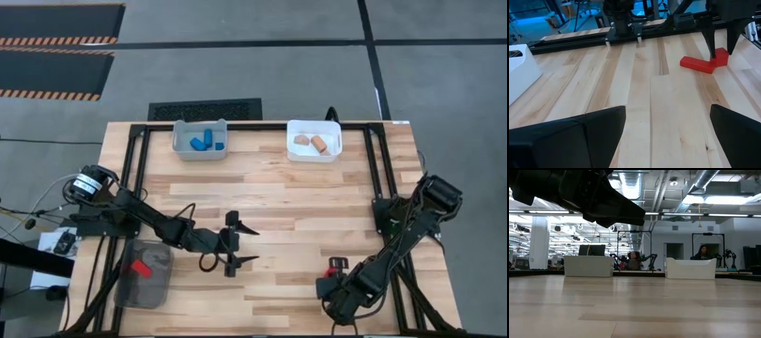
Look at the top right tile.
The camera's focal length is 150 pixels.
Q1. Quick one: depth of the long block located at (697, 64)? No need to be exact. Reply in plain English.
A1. That's 332 millimetres.

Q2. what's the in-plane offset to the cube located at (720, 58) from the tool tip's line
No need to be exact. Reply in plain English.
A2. 134 millimetres right and 0 millimetres up, then it's aligned.

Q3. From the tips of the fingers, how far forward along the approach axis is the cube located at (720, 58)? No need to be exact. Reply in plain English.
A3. The cube located at (720, 58): 230 millimetres.

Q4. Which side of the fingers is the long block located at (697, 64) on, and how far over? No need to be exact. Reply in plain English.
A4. 85 millimetres right.

